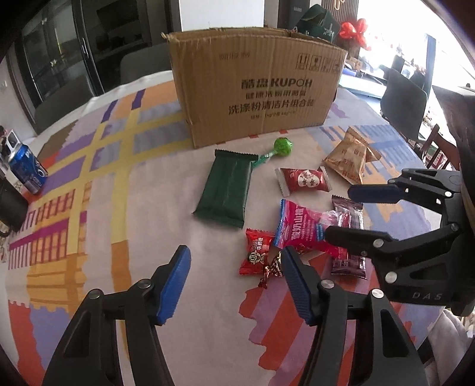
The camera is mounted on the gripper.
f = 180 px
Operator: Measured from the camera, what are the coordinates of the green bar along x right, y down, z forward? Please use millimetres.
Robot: (-8, -14, 193)
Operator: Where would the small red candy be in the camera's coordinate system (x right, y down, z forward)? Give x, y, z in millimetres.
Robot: (18, 43, 153)
